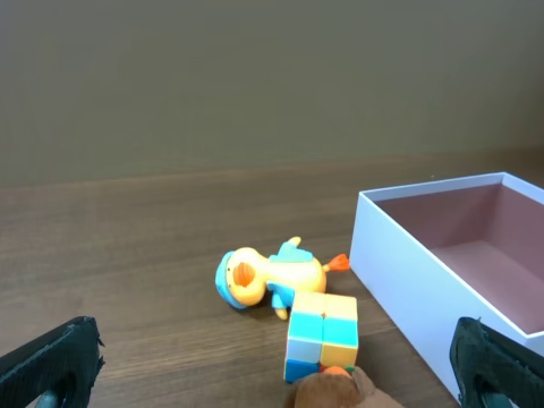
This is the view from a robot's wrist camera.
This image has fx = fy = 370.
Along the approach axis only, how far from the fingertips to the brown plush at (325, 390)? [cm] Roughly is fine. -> 7
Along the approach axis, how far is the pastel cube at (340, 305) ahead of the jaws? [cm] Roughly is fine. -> 15
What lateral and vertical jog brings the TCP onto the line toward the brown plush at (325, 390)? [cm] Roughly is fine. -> right by 3; down by 11
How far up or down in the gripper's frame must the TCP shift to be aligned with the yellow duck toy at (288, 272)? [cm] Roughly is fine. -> down by 13
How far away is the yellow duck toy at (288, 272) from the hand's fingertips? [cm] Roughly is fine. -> 23
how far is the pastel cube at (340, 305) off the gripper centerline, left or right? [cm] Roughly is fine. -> right by 5
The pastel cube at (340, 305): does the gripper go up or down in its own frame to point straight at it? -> down
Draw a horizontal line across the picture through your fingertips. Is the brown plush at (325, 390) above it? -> no
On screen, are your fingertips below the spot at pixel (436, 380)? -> no
